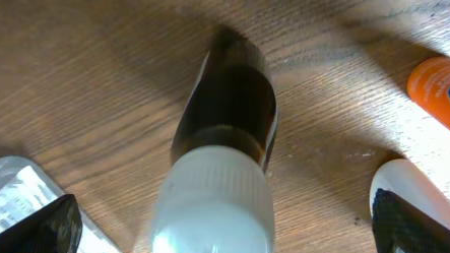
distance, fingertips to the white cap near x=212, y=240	1 inch.
